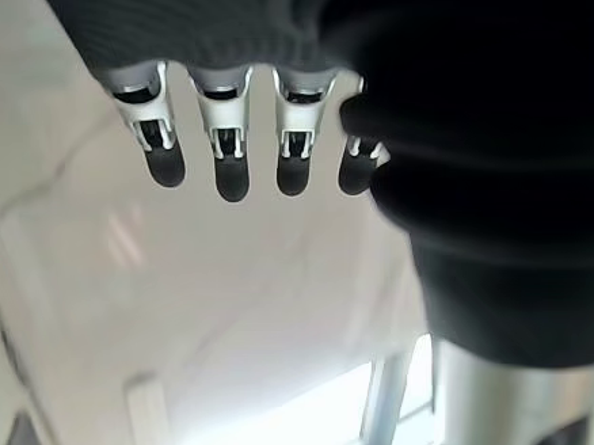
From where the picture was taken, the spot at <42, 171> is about 58.2 cm away.
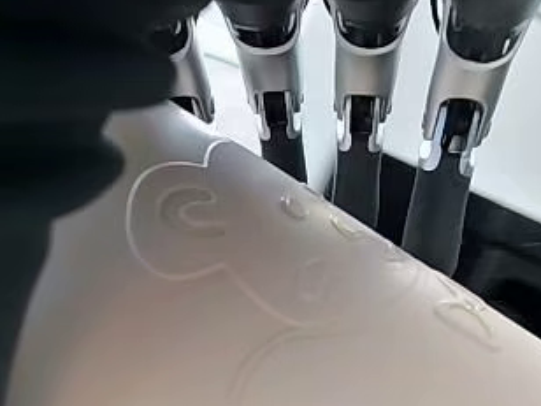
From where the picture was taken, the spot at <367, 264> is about 9.2 cm away.
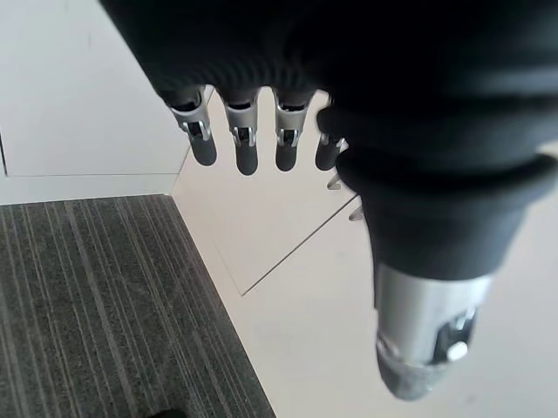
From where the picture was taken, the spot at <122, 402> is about 50.4 cm away.
